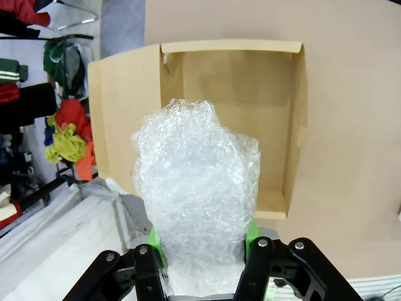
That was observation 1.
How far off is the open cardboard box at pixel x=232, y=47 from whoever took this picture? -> 25.2 cm.
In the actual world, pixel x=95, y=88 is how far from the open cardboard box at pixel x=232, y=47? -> 27.2 cm.
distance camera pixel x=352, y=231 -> 37.3 cm.
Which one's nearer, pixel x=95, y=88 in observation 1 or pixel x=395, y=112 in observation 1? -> Pixel x=395, y=112 in observation 1.
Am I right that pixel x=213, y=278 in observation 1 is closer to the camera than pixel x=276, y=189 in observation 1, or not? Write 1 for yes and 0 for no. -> 1
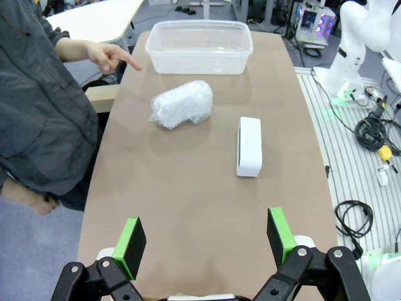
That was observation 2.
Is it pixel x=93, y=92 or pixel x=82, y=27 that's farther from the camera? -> Pixel x=93, y=92.
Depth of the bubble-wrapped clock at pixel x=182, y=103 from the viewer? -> 54.9 cm.
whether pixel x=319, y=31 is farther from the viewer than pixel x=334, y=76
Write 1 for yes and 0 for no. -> 1
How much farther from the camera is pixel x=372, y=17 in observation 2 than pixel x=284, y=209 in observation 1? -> 15.4 cm.
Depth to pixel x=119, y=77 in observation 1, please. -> 33.8 cm.
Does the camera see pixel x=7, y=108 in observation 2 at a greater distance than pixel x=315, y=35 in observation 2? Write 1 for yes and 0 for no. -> 0
